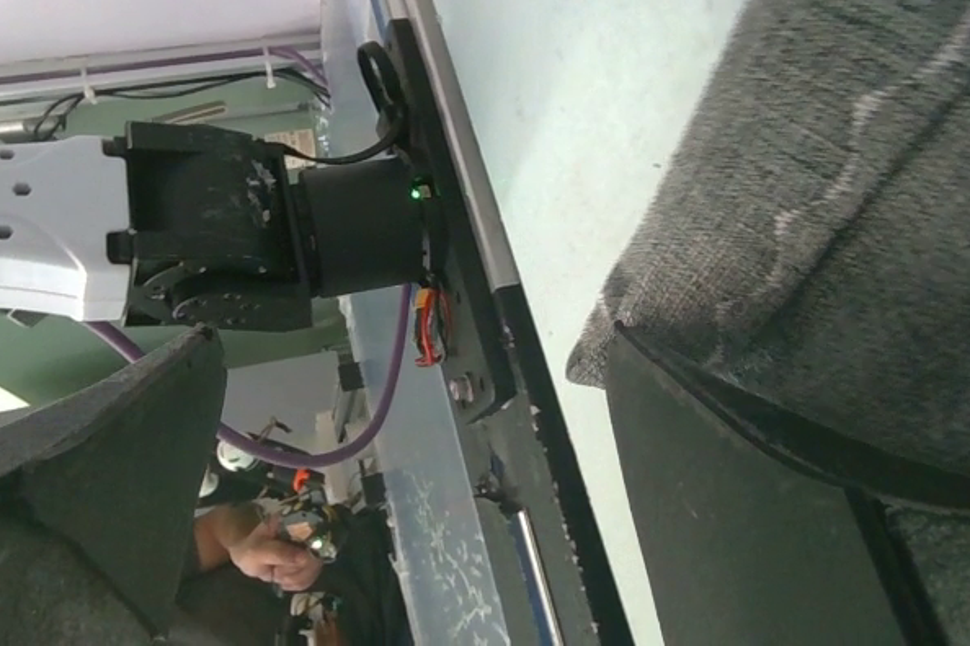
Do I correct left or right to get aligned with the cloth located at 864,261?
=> Right, judging by the image.
